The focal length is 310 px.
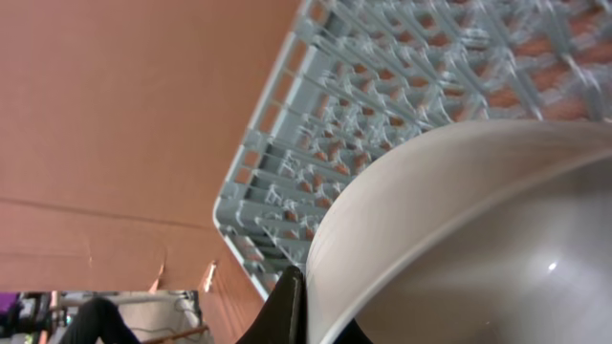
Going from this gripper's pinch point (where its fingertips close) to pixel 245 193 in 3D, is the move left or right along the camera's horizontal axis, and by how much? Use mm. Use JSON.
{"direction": "left", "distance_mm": 104}

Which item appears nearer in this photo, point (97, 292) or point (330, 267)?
point (330, 267)

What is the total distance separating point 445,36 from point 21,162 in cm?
57.2

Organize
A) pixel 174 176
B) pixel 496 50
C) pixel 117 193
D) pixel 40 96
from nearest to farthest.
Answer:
pixel 496 50 → pixel 40 96 → pixel 117 193 → pixel 174 176

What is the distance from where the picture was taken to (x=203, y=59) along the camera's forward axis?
1.606 ft

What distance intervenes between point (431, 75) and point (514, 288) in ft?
1.000

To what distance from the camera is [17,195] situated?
0.424 metres

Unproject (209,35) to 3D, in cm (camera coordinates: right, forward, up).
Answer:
(-15.1, 48.1, 21.3)

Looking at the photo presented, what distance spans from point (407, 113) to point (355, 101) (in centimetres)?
9.2

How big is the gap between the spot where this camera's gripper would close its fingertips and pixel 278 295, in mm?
23

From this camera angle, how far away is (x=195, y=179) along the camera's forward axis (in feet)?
1.839

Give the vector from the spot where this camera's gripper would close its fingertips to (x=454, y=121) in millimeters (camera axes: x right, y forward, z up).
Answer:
(166, 251, 91)

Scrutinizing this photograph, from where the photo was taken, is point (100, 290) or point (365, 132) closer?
point (365, 132)

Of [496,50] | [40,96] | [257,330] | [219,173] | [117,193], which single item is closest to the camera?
[257,330]

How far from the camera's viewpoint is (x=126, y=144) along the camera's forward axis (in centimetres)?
47.7

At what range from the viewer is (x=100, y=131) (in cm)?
45.1

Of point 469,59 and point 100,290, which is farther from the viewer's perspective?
point 100,290

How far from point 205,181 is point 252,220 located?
0.122 m

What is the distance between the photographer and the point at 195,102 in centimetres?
50.9

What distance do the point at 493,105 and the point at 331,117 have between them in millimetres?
225

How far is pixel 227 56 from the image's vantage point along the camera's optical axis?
20.01 inches

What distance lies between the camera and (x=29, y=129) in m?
0.404

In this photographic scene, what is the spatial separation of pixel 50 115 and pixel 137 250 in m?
0.261

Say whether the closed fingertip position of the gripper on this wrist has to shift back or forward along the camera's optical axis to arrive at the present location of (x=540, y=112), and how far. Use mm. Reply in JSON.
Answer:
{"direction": "forward", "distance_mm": 190}

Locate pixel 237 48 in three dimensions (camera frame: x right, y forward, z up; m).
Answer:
(-0.115, 0.512, 0.206)

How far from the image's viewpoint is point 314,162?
48.2cm

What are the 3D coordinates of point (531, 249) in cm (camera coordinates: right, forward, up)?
(8.1, 11.1, -2.8)
